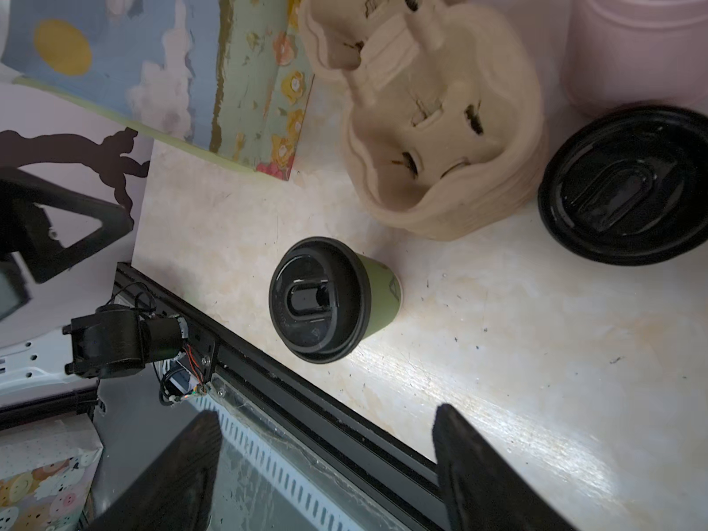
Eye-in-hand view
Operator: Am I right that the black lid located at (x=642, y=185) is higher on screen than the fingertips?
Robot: Yep.
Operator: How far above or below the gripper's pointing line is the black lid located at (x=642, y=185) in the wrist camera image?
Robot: 3.7cm up.
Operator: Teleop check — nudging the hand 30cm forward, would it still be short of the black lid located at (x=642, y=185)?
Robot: Nope.
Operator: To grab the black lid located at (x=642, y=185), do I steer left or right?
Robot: Right.
